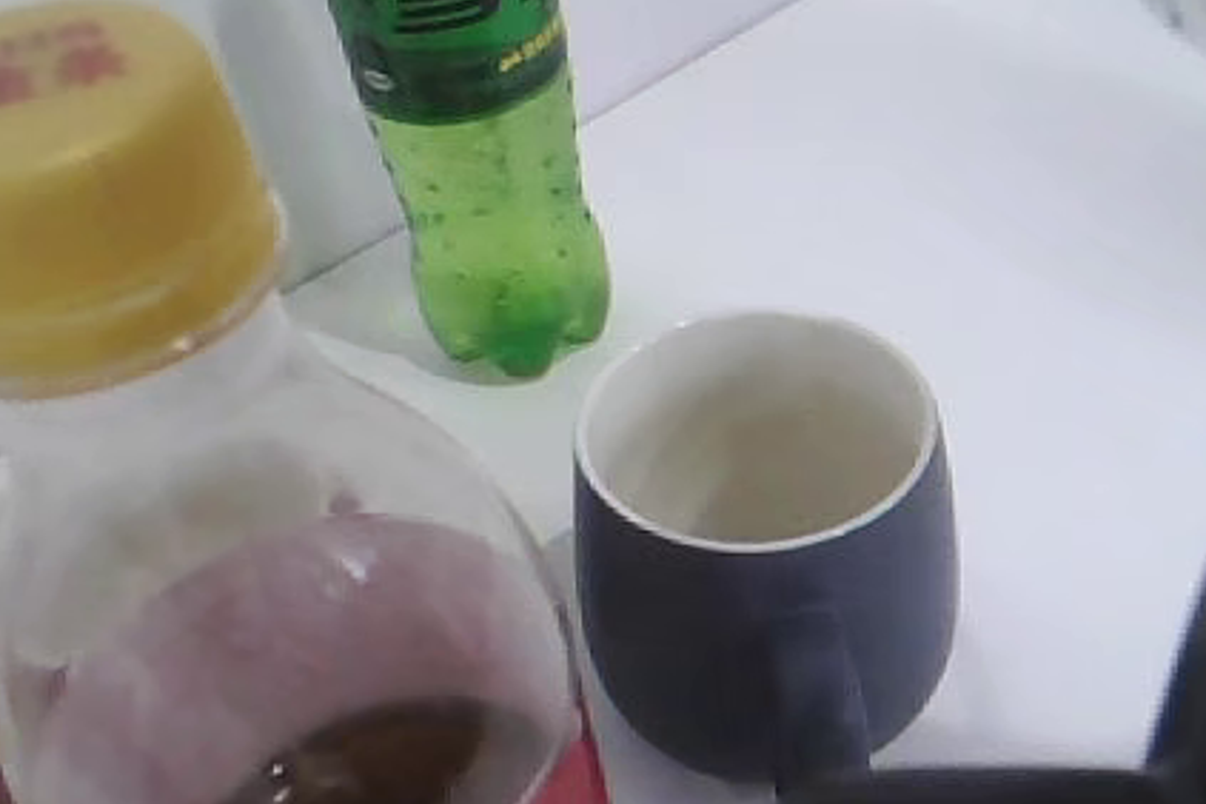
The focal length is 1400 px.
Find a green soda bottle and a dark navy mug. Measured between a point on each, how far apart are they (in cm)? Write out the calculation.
Green soda bottle: at (477, 118), depth: about 37.2 cm
Dark navy mug: at (762, 548), depth: about 25.5 cm
Difference in the image plane: about 13.5 cm
Depth difference = 37.2 - 25.5 = 11.7 cm
Straight-line distance = sqrt(difference in the image plane^2 + depth difference^2) = sqrt(13.5^2 + 11.7^2) = 17.9 cm
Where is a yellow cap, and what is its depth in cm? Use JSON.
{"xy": [58, 192], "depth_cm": 10.4}
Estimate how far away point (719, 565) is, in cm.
26.0
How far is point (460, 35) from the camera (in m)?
0.355
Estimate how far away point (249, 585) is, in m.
0.137
